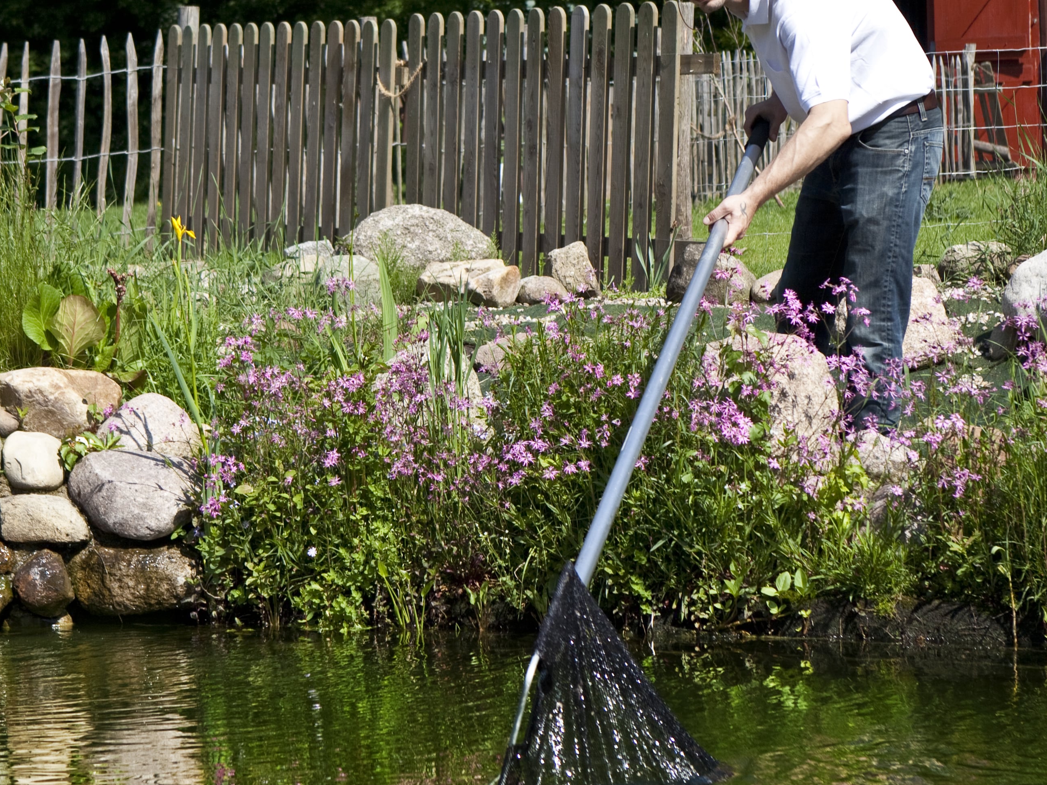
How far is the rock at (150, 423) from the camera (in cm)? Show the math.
Endpoints: (103, 424), (200, 445)
True size ≈ 34.6 cm
Size in the image = √((200 − 103)² + (445 − 424)²) = 99 px
Focal length ≈ 2150 px
Distance from the camera = focal length × true size ÷ size in the image = 2150 × 34.6 ÷ 99 = 751.4 cm
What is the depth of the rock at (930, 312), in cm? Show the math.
Endpoints: (929, 270), (929, 361)
True size ≈ 33.5 cm
Size in the image = 361 − 270 = 91 px
Distance from the camera = focal length × true size ÷ size in the image = 2150 × 33.5 ÷ 91 = 791.5 cm
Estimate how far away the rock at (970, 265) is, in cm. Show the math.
Endpoints: (936, 264), (1013, 262)
True size ≈ 34.8 cm
Size in the image = √((1013 − 936)² + (264 − 262)²) = 77 px
Distance from the camera = focal length × true size ÷ size in the image = 2150 × 34.8 ÷ 77 = 971.7 cm
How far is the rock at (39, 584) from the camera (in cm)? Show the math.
Endpoints: (46, 548), (46, 619)
True size ≈ 24.1 cm
Size in the image = 619 − 548 = 71 px
Distance from the camera = focal length × true size ÷ size in the image = 2150 × 24.1 ÷ 71 = 729.8 cm
